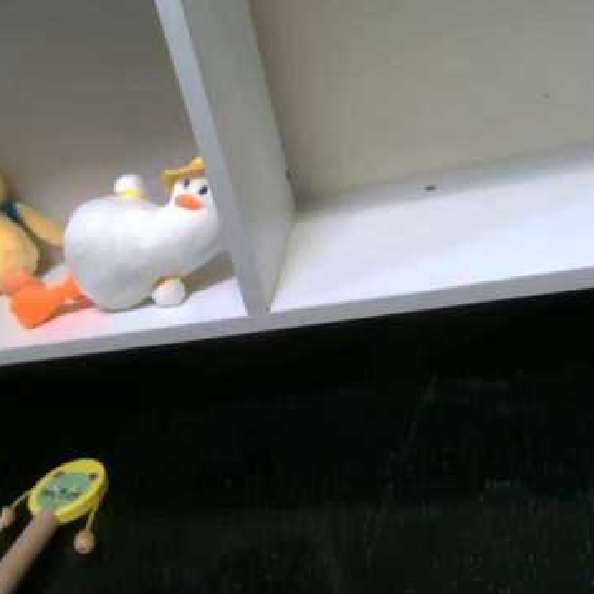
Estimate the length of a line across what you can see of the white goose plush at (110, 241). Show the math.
Actual size ≈ 7.5 cm
Edge pixels: (100, 199), (126, 308)
Size in the image = √((126 − 100)² + (308 − 199)²) = 112 px
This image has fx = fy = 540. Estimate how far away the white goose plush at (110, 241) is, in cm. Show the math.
Depth = focal length × actual size / size in the image = 540 × 7.5 / 112 = 36.2 cm
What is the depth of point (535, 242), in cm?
31.5
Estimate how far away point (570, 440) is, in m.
0.293
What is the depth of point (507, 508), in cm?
26.8
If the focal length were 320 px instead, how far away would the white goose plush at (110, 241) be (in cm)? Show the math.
Depth = focal length × actual size / size in the image = 320 × 7.5 / 112 = 21.4 cm
